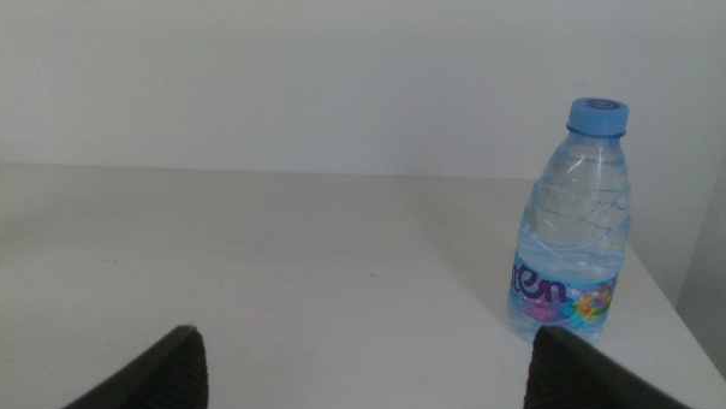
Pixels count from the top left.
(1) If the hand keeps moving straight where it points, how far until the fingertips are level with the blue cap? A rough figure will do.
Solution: approx. 21 cm
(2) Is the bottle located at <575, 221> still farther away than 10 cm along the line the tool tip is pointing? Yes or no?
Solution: yes
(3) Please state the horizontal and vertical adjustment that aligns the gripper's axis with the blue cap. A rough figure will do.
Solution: right by 14 cm and up by 2 cm
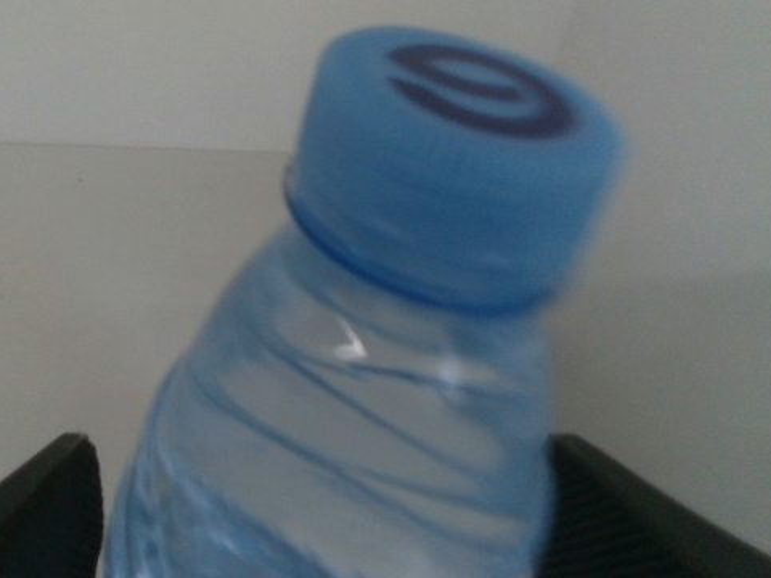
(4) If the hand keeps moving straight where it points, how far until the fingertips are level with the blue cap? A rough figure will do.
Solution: approx. 27 cm
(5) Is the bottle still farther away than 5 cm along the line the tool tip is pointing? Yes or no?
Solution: yes
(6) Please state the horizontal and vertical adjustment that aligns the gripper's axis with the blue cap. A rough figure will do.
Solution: right by 8 cm and up by 1 cm
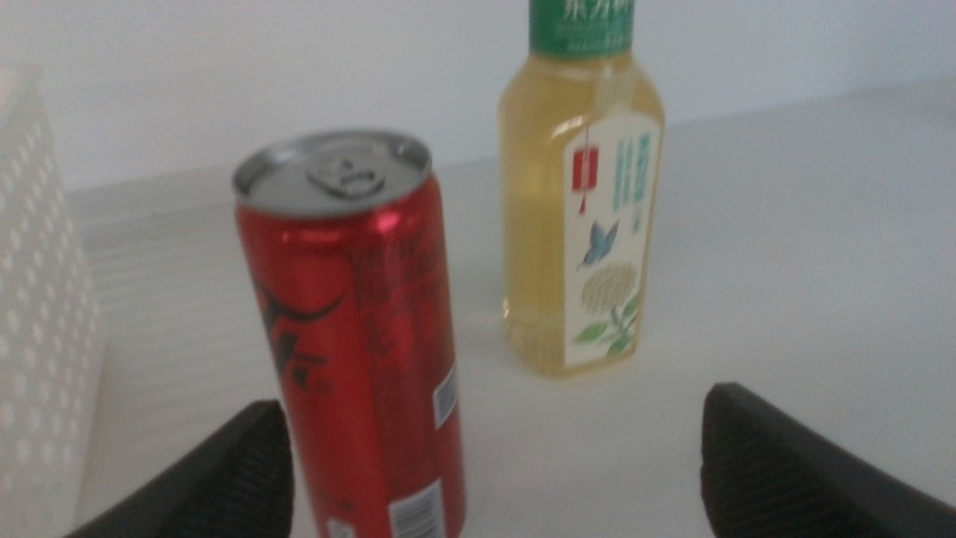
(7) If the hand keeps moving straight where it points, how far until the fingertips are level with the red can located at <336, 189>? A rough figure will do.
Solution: approx. 6 cm
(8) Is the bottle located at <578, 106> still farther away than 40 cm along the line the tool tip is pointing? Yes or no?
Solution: no
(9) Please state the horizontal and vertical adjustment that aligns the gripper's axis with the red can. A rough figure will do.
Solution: left by 4 cm and up by 3 cm
